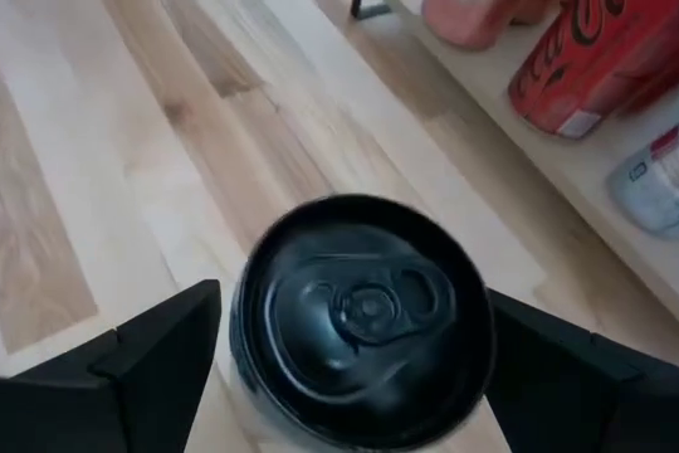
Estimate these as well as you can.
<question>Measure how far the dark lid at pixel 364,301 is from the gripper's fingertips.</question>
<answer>0.7 in.</answer>
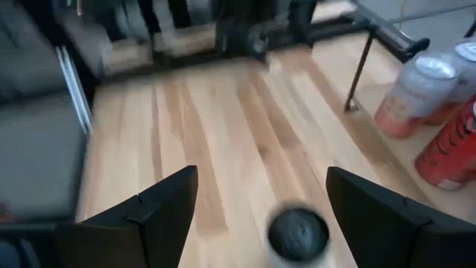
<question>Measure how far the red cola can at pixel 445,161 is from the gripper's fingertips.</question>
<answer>12.0 in.</answer>
